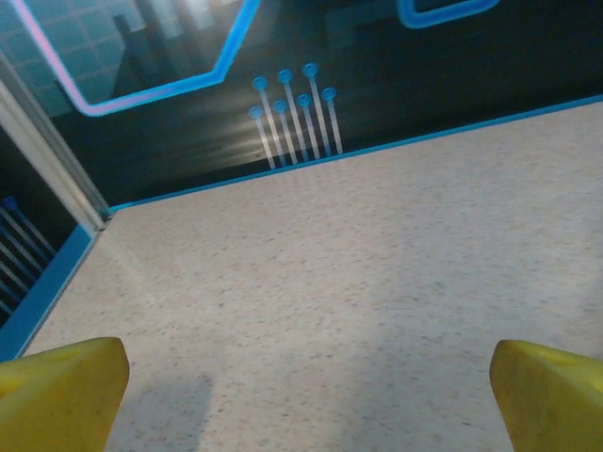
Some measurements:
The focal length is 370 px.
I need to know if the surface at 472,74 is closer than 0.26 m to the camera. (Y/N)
N
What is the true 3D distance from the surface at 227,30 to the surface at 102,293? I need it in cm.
About 37.0 cm
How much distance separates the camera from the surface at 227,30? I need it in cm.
About 48.2 cm
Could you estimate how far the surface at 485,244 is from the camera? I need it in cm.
About 34.9 cm
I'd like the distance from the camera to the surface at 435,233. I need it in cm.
About 37.9 cm
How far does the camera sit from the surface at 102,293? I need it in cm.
About 43.6 cm
